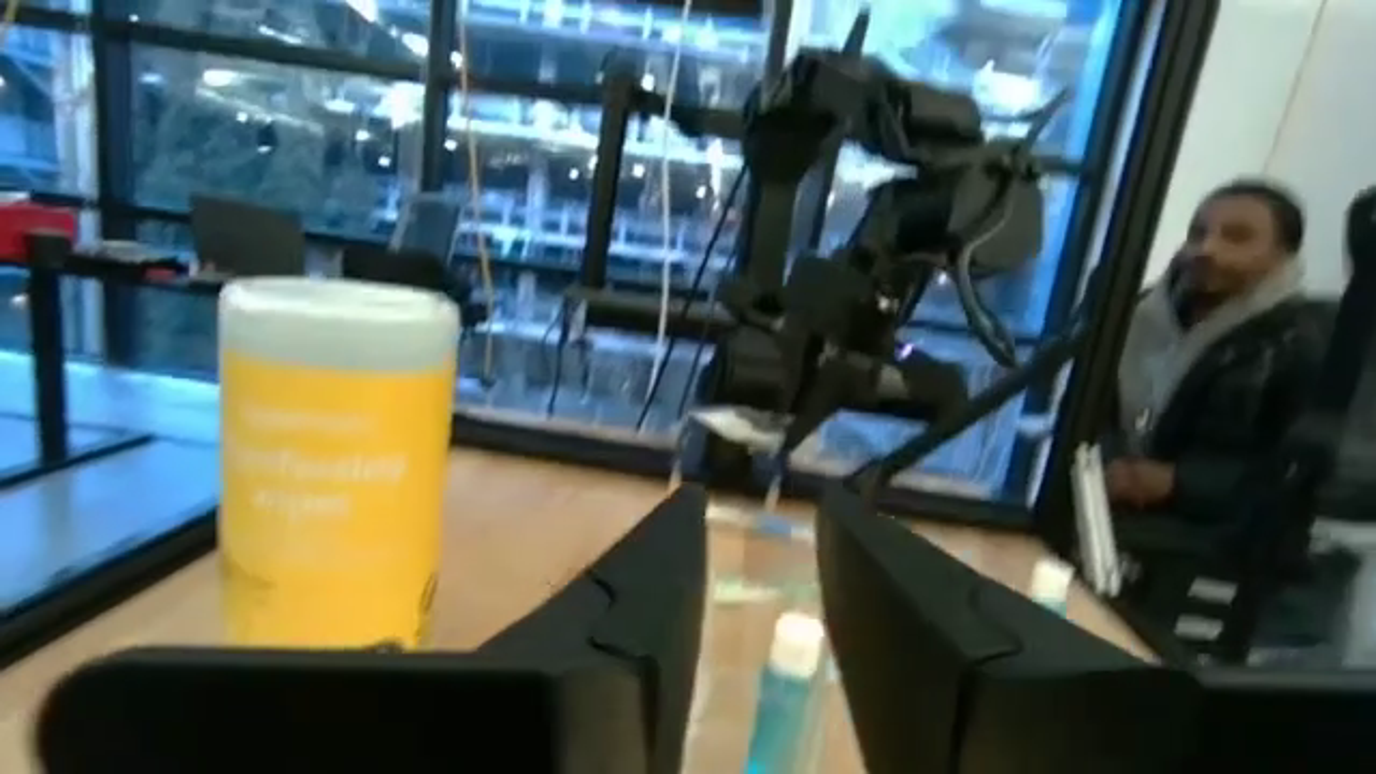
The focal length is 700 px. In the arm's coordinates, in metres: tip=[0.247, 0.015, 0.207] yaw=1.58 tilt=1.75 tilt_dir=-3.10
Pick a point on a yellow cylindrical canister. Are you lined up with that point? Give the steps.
Yellow cylindrical canister: at (336, 345)
Where the gripper would land if lowered vertically: below the image
Gap right in the image ≈ -0.166 m
Gap up in the image ≈ 0.195 m
Image right, in the arm's axes = (cos(yaw), sin(yaw)) = (cos(1.58), sin(1.58)) = (-0.009, 1.000)
Image up, in the arm's axes = (-sin(yaw), cos(yaw)) = (-1.000, -0.009)
Move = gap right × image right + gap up × image up = -0.166 × (-0.009, 1.000) + 0.195 × (-1.000, -0.009) = (-0.194, -0.168) m
New position = tip + move = (0.247, 0.015) + (-0.194, -0.168) = (0.053, -0.153) m
Distance to move = √((-0.194)² + (-0.168)²) = 0.257 m
Lined up (within 0.02 m)? 0.257 ≥ 0.02, so no
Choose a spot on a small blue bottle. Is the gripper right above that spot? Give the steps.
Small blue bottle: at (800, 635)
Where the gripper would land if lowered vertically: below the image
Gap right in the image ≈ 0.059 m
Gap up in the image ≈ 0.194 m
Image right, in the arm's axes = (cos(yaw), sin(yaw)) = (cos(1.58), sin(1.58)) = (-0.009, 1.000)
Image up, in the arm's axes = (-sin(yaw), cos(yaw)) = (-1.000, -0.009)
Move = gap right × image right + gap up × image up = 0.059 × (-0.009, 1.000) + 0.194 × (-1.000, -0.009) = (-0.195, 0.057) m
New position = tip + move = (0.247, 0.015) + (-0.195, 0.057) = (0.052, 0.072) m
Distance to move = √((-0.195)² + 0.057²) = 0.203 m
Lined up (within 0.02 m)? 0.203 ≥ 0.02, so no
